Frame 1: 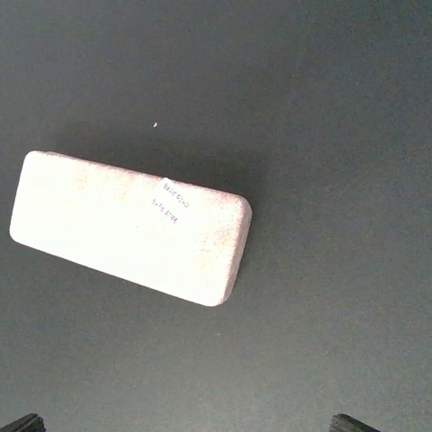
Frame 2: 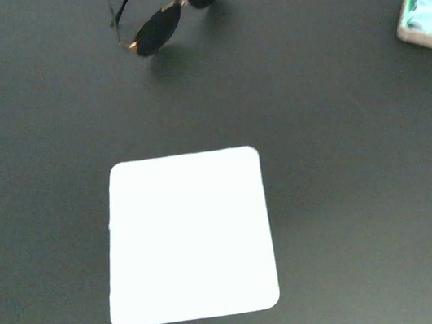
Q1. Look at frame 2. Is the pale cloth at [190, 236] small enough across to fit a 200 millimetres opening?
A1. yes

